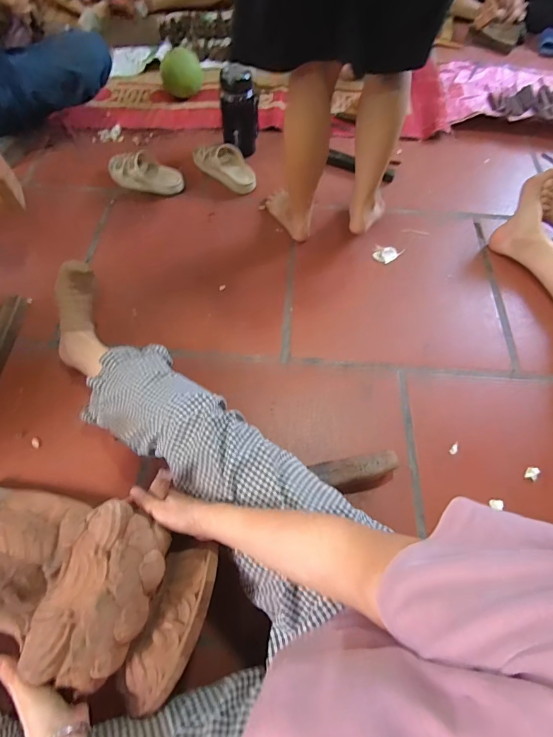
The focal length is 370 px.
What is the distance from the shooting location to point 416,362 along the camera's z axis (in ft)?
2.744

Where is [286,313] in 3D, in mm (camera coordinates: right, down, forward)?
(23, -130, 888)

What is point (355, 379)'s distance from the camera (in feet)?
2.605

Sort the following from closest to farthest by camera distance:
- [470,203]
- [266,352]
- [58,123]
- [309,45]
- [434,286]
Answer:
[309,45] → [266,352] → [434,286] → [470,203] → [58,123]

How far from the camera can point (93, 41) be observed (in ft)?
3.215

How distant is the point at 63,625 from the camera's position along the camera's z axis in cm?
41.6

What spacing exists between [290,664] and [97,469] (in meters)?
0.520

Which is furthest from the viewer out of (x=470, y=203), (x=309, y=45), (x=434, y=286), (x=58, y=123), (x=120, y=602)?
(x=58, y=123)

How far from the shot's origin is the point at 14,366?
774mm

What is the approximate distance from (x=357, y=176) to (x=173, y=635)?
0.892 m

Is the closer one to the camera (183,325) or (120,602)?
(120,602)

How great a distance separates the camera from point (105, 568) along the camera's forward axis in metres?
0.443

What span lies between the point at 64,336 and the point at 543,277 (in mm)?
1079

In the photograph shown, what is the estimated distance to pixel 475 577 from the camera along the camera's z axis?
0.222 metres

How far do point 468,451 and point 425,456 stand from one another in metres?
0.081

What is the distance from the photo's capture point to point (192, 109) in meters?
1.251

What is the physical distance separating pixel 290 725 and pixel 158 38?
6.698ft

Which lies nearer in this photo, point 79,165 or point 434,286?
point 434,286

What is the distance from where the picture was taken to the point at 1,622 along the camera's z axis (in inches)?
16.51

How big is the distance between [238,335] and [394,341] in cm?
35.8

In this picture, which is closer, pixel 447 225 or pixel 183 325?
pixel 183 325

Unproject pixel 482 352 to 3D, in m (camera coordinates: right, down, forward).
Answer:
(0.460, -0.036, 0.832)

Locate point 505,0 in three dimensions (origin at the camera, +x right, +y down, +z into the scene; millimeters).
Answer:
(873, -1402, 1420)
